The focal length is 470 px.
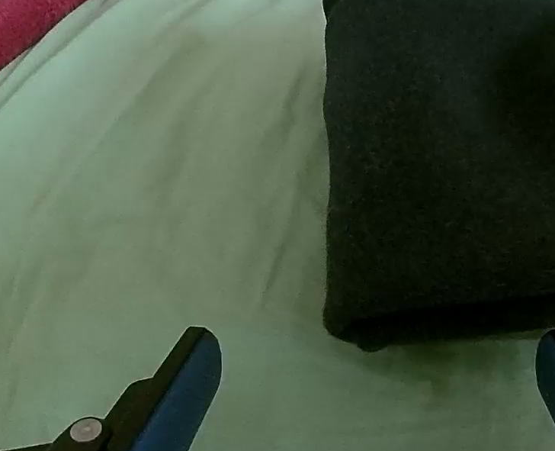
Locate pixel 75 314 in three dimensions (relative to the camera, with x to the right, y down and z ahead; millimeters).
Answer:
(-80, 34, 169)

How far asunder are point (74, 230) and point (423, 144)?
0.15 meters

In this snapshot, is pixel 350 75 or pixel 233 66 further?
pixel 233 66

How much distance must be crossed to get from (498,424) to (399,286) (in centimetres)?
5.8

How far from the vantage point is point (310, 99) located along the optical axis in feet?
0.74

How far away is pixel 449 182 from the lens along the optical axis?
121mm

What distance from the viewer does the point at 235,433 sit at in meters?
0.14

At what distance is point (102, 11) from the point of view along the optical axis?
332mm

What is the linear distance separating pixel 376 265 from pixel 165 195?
11.2 cm

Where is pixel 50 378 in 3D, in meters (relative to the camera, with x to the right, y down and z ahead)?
(-0.086, 0.056, 0.154)

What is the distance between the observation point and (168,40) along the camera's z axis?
0.913ft

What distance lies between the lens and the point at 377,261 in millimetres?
117

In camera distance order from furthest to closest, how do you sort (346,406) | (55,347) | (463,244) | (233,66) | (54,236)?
(233,66) → (54,236) → (55,347) → (346,406) → (463,244)

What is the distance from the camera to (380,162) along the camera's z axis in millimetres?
128

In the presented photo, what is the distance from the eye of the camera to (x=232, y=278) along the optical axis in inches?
6.67

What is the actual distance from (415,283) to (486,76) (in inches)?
3.04

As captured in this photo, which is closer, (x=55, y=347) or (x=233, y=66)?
(x=55, y=347)

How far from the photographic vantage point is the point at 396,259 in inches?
4.55

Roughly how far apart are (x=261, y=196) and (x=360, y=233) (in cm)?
7.6

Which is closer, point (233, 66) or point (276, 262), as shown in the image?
point (276, 262)

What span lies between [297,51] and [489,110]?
0.15 meters

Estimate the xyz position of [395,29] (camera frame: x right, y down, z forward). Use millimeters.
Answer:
(40, -70, 153)

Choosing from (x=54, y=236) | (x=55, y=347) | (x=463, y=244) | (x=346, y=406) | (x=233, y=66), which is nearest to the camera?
(x=463, y=244)
